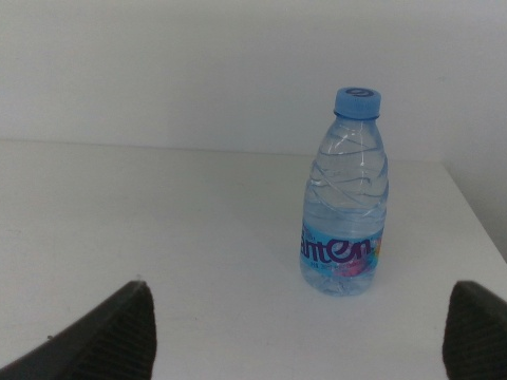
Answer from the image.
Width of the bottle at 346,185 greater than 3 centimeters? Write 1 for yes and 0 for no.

1

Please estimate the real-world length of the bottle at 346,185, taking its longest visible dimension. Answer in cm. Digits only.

16.7

